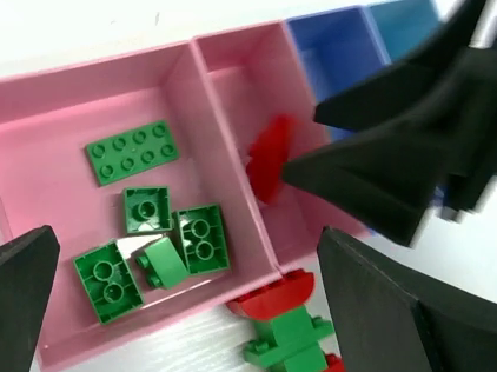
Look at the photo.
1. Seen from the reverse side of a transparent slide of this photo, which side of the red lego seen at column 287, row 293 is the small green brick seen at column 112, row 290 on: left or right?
right
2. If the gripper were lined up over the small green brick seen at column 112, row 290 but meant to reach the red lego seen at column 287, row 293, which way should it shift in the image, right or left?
right
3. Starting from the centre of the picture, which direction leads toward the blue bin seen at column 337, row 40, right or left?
right
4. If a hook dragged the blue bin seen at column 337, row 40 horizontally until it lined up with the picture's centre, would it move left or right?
left
